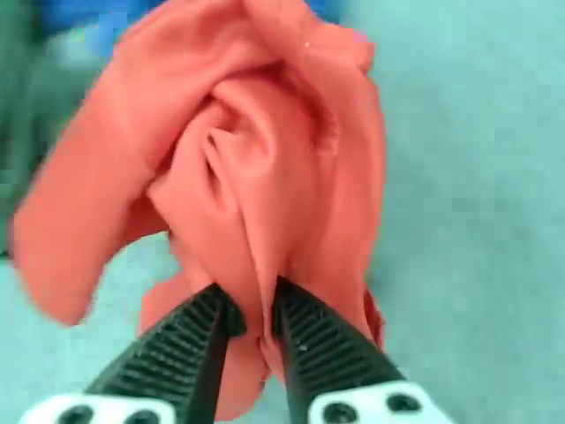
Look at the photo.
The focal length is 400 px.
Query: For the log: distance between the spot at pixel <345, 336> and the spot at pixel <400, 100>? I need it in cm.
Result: That's roughly 22.5 centimetres.
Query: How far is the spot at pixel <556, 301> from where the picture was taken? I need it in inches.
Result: That's 11.0 inches.
